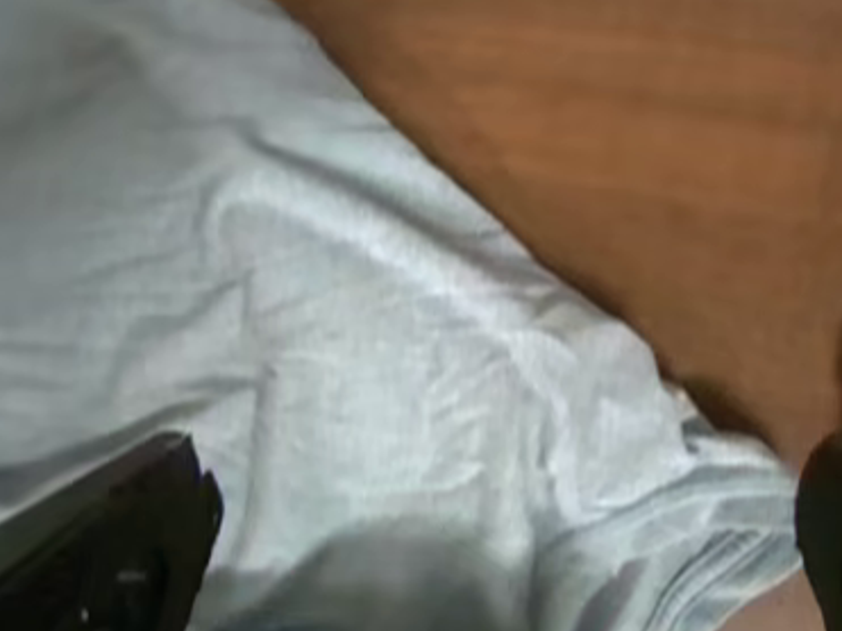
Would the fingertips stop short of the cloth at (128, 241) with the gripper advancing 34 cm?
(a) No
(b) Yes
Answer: (a)
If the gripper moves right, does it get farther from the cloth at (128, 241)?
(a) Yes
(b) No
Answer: (a)
